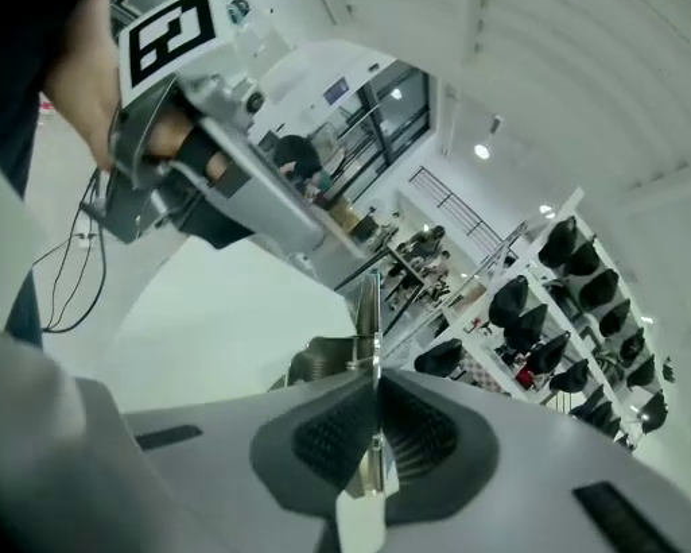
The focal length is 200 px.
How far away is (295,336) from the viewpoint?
1.744ft

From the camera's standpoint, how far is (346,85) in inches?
103.75

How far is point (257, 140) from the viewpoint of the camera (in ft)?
7.829

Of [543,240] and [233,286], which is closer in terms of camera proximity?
[233,286]

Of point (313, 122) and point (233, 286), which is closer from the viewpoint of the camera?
point (233, 286)

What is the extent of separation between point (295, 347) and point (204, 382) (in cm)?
24.3

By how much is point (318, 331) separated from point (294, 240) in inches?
20.80

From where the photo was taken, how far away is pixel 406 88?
360.8 centimetres

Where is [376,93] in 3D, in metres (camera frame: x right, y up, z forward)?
(0.522, 3.946, 3.418)

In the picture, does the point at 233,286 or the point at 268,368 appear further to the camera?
the point at 233,286

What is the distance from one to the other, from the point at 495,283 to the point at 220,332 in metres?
1.013

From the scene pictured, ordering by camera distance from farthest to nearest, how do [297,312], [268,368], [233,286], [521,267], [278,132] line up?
[278,132] → [521,267] → [297,312] → [233,286] → [268,368]

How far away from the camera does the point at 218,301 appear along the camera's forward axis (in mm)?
426

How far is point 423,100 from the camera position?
4210 mm

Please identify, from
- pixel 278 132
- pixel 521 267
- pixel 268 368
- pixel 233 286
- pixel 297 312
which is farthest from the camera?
pixel 278 132

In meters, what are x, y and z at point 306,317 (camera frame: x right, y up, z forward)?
(-0.122, -0.128, 0.633)

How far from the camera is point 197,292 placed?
395 millimetres

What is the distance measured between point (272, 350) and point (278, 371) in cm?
5.4

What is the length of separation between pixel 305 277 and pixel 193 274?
0.451 metres

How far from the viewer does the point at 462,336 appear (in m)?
0.846

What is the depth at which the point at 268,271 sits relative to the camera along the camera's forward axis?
0.665m

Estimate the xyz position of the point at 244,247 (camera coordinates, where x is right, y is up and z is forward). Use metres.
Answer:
(-0.340, 0.093, 0.659)

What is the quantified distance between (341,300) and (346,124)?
14.769 ft
